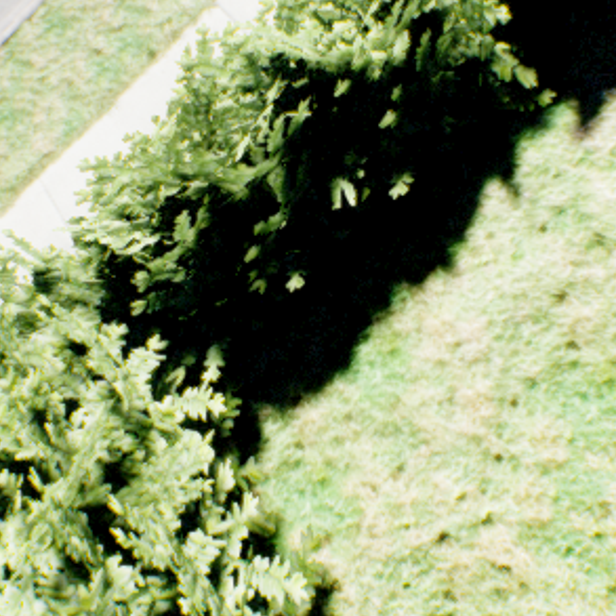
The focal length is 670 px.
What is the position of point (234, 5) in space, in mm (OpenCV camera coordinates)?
(-641, -2644, 5587)

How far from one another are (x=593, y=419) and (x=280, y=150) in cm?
234

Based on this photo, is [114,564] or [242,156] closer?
[114,564]

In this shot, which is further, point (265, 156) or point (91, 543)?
point (265, 156)

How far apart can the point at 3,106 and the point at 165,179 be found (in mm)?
3452

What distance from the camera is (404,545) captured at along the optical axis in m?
3.99

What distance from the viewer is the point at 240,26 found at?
4.01m

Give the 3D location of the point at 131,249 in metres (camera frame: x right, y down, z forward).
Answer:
(-1.09, -0.38, 4.13)

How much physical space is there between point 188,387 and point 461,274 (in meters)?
1.91

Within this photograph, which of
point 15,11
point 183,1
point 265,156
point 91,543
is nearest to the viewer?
point 91,543

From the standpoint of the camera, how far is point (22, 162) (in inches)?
245

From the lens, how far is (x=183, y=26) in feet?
19.0

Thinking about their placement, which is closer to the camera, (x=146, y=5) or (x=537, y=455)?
(x=537, y=455)

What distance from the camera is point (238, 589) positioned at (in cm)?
373

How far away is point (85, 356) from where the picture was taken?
429 cm

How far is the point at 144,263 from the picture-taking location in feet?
14.8

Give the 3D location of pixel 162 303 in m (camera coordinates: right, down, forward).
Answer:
(-0.90, -0.05, 4.21)

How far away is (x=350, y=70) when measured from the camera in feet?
13.3

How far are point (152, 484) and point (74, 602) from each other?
2.33ft

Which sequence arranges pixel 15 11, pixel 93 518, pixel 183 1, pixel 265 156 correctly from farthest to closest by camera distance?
1. pixel 15 11
2. pixel 183 1
3. pixel 265 156
4. pixel 93 518

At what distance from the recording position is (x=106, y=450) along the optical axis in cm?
410

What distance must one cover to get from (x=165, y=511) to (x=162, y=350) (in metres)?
1.15

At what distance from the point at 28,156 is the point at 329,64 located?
344 cm
